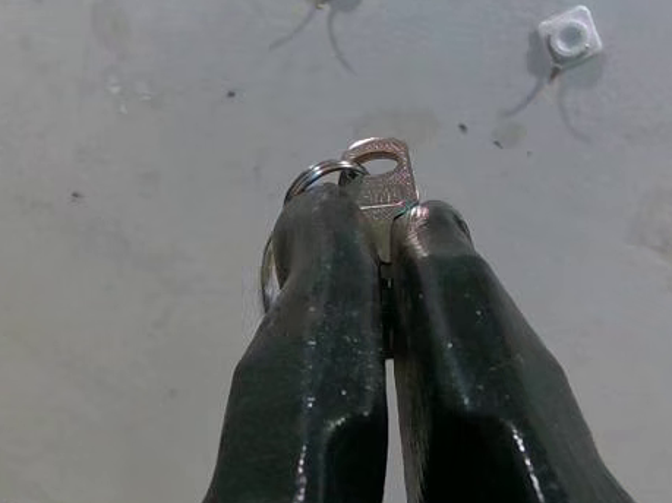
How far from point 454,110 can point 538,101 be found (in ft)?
0.242

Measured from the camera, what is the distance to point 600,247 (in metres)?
0.532

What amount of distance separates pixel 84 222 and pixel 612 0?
0.646 meters

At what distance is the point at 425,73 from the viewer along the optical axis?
0.546 metres

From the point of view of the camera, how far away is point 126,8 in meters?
0.645

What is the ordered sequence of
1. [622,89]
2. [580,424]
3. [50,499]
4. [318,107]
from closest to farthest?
[580,424] < [622,89] < [318,107] < [50,499]

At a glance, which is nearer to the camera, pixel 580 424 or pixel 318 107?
pixel 580 424

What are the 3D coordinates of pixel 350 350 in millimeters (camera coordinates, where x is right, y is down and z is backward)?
(1, 10, -64)

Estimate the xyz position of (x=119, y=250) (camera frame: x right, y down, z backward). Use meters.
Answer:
(-0.273, -0.001, -0.746)

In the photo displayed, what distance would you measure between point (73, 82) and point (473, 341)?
0.761 m

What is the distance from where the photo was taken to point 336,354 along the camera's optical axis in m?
0.063

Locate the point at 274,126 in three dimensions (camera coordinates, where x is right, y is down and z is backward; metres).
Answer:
(-0.065, -0.130, -0.610)

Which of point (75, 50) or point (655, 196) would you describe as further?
point (75, 50)

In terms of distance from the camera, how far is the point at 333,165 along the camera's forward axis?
0.112m

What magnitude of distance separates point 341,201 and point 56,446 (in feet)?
3.016

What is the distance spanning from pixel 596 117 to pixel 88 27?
56.2cm

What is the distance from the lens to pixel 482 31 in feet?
1.702

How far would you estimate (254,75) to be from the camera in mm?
604

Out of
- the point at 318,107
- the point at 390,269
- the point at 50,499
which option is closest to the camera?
the point at 390,269

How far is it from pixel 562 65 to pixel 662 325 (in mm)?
247

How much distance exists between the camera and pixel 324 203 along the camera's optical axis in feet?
0.297

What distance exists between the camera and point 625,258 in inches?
20.76
